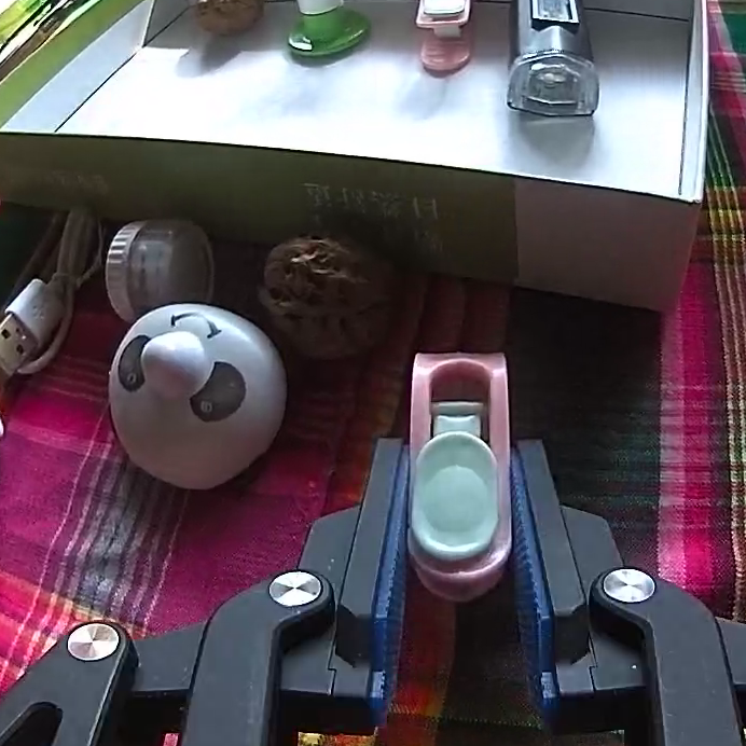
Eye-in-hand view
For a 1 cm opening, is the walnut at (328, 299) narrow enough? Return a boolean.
false
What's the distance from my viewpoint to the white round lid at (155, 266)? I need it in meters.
approximately 0.15 m
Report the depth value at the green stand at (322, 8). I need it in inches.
approximately 9 in
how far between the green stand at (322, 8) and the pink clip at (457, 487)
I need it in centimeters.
approximately 19 cm
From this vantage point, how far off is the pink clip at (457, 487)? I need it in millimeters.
approximately 108 mm
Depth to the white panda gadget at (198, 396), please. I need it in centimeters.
approximately 13 cm
